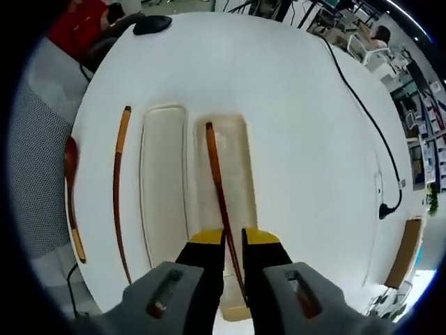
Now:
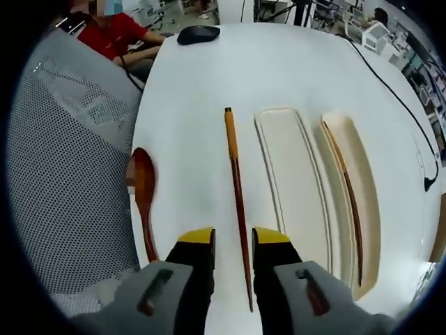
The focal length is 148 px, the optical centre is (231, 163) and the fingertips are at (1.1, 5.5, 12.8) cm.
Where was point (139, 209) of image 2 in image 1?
[65, 187]
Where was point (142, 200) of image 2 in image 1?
[67, 180]
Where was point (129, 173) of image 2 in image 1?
[63, 156]
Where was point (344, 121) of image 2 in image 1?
[239, 122]
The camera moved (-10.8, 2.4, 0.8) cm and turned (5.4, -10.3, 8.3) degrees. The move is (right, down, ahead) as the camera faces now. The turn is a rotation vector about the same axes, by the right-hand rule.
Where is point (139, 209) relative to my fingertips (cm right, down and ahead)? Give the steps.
Same point in image 1: (65, 187)
Lens distortion: too large to triangulate
Estimated depth ≈ 13.3 cm
Right of the camera ≈ -10.0 cm
Down from the camera ≈ 5.1 cm
From the fingertips = (right, down, depth) - fingertips = (-10.0, 5.1, 13.3) - (1.1, 5.5, 12.8) = (-11.1, -0.4, 0.5) cm
If I closed now, would that point be between the fingertips? no
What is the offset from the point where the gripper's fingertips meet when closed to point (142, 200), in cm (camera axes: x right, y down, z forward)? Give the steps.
Same point in image 1: (67, 180)
Lens distortion: too large to triangulate
Estimated depth ≈ 13.5 cm
Right of the camera ≈ -9.6 cm
Down from the camera ≈ 4.1 cm
From the fingertips = (right, down, depth) - fingertips = (-9.6, 4.1, 13.5) - (1.1, 5.5, 12.8) = (-10.7, -1.4, 0.7) cm
If I closed now, would that point be between the fingertips? no
